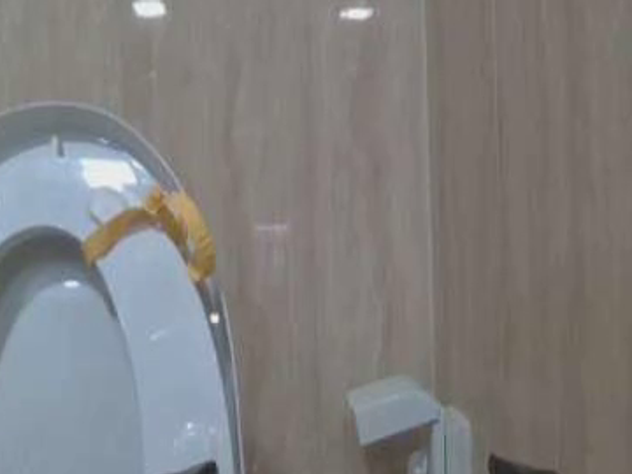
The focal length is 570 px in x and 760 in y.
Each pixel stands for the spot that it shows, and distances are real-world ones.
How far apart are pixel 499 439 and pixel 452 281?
0.206 metres

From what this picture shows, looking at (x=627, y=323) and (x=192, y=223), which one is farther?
(x=192, y=223)

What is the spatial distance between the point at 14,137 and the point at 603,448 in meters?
0.608

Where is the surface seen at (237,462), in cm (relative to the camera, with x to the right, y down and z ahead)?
(-7.0, 15.1, 50.2)

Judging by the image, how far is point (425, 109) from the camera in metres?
0.902

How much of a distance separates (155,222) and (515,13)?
1.347 feet

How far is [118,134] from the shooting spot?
60.5 centimetres

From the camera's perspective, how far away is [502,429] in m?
0.643

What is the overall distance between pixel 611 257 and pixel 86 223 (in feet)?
1.559

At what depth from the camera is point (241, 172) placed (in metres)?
0.872

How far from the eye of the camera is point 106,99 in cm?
85.1

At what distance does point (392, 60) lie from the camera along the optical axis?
900 millimetres

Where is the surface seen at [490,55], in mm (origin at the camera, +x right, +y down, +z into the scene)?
(205, -159, 680)

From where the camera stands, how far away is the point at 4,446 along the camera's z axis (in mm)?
557

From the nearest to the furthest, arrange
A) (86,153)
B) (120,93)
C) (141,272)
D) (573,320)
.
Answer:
(573,320)
(141,272)
(86,153)
(120,93)

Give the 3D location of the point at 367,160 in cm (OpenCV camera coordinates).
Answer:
(8.0, -8.8, 89.2)

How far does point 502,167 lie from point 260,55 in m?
0.402

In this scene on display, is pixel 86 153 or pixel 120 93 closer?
pixel 86 153

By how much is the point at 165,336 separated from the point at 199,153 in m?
0.371

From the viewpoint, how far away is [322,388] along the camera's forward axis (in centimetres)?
87.2

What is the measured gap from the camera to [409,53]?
2.962 ft

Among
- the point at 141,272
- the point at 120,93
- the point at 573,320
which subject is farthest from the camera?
the point at 120,93
